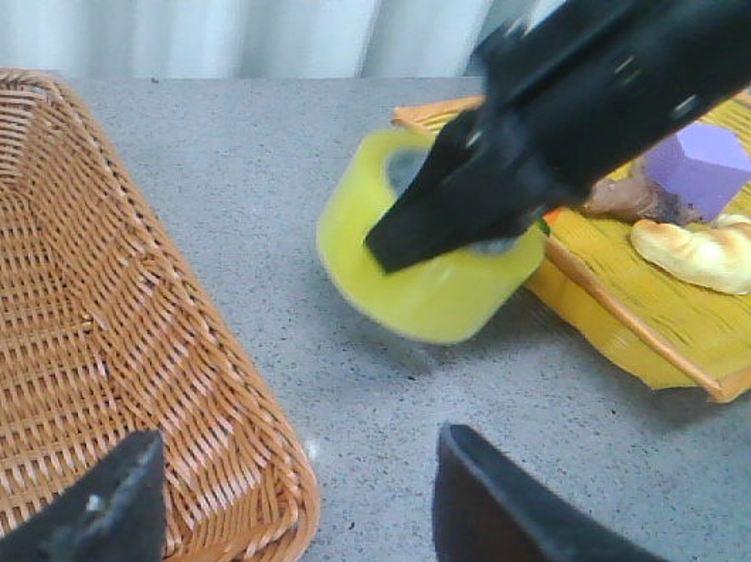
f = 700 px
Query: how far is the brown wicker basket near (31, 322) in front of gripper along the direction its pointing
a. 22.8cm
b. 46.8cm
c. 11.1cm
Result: a. 22.8cm
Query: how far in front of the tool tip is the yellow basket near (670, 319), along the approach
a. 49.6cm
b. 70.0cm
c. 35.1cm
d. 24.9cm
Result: c. 35.1cm
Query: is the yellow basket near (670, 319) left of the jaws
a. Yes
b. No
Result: b. No
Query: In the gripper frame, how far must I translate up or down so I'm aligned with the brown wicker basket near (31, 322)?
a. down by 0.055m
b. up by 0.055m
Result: a. down by 0.055m
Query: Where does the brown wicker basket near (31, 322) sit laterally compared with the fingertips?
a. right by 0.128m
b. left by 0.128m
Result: b. left by 0.128m
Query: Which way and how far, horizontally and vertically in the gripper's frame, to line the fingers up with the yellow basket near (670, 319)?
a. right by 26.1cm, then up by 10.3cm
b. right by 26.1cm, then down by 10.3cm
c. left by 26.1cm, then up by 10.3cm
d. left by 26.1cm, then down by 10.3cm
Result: b. right by 26.1cm, then down by 10.3cm
